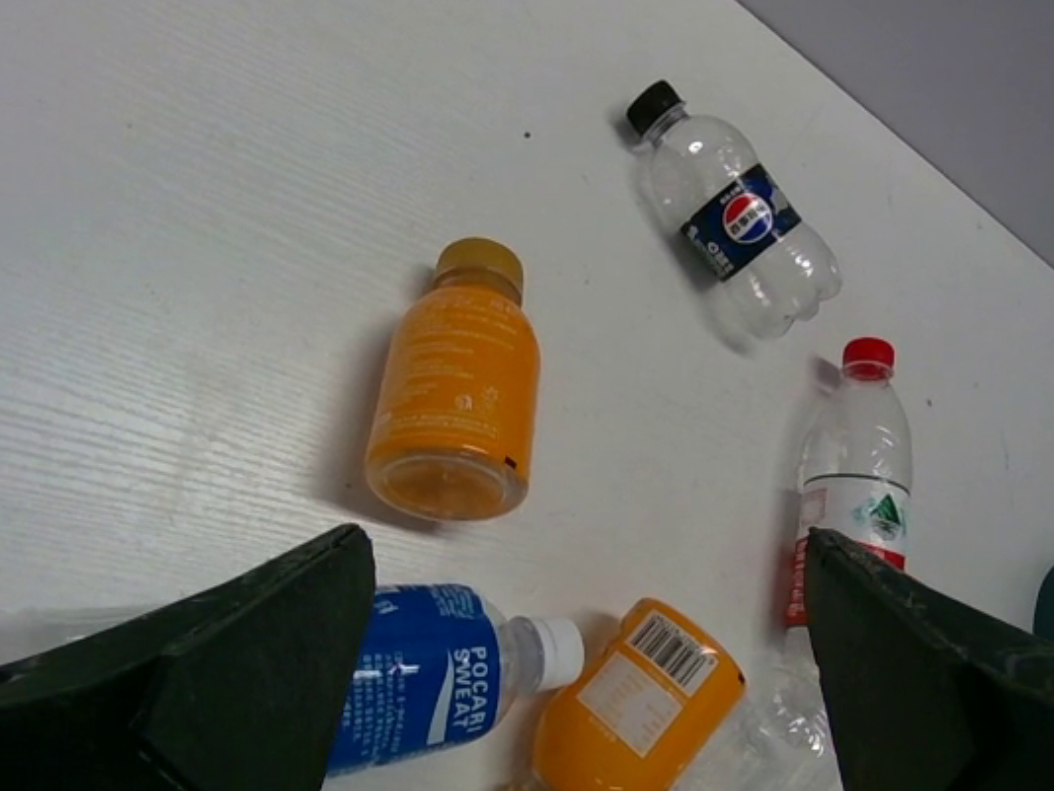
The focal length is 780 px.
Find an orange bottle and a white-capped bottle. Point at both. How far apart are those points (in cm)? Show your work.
Orange bottle: pixel (451, 440), depth ≈ 27.6 cm
White-capped bottle: pixel (445, 665), depth ≈ 27.0 cm
Offset across the image ≈ 7.9 cm
Depth offset = 27.6 − 27.0 = 0.6 cm
Distance = √(offset across the image² + depth offset²) = √(7.9² + 0.6²) = 7.9 cm
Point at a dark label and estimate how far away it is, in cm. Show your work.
Position in the image: (749, 214)
Edges: (703, 253), (778, 192)
Span in pixels = √((778 − 703)² + (253 − 192)²) = 97 px
Physical span ≈ 5.2 cm
Distance = focal length × physical span / span in pixels = 780 × 5.2 / 97 = 41.8 cm
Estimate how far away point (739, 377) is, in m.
0.471
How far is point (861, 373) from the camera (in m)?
0.491
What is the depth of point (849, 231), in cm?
56.2
